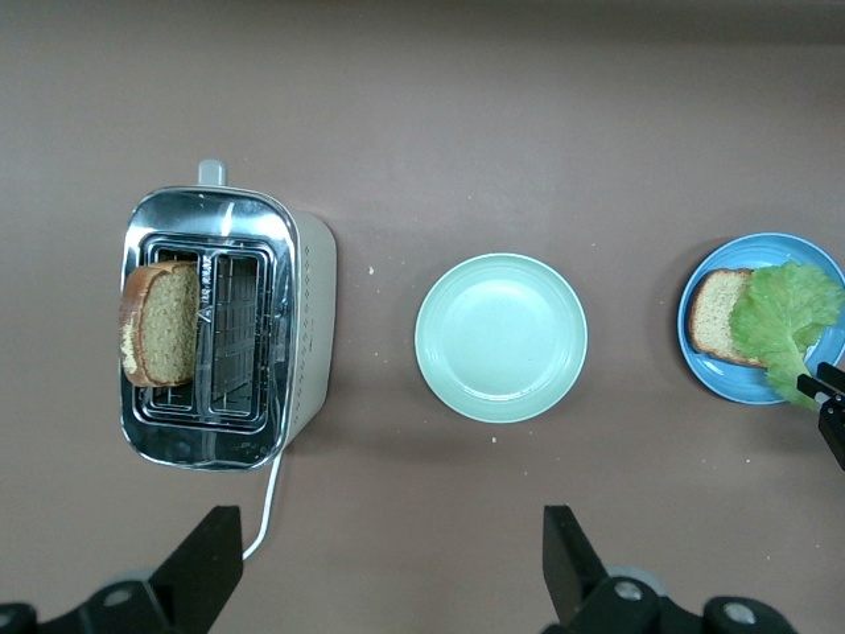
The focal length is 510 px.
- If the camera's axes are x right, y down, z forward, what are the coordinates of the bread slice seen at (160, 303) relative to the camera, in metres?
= -0.216, -0.016, 0.412
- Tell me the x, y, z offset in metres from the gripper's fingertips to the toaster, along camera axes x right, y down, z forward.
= -0.125, -0.118, 0.265
